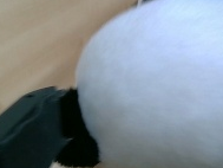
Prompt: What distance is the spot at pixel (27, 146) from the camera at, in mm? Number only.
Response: 73

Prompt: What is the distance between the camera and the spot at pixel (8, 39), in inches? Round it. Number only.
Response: 9

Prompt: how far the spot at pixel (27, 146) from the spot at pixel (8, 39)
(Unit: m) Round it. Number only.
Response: 0.18

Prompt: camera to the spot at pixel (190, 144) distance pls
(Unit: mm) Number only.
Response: 81

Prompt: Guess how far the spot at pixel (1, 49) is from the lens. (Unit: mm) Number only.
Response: 227

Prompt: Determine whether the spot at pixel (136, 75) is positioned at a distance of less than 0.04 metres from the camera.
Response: no

